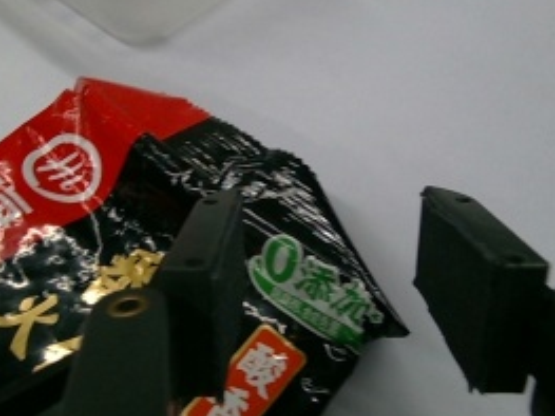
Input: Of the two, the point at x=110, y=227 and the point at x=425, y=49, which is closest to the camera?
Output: point at x=110, y=227
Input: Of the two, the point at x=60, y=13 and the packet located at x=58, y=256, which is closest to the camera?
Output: packet located at x=58, y=256
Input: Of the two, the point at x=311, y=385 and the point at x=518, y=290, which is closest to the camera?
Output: point at x=518, y=290
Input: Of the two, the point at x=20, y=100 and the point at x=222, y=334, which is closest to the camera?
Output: point at x=222, y=334
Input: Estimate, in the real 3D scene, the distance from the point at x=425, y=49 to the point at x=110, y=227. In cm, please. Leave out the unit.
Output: 17.1
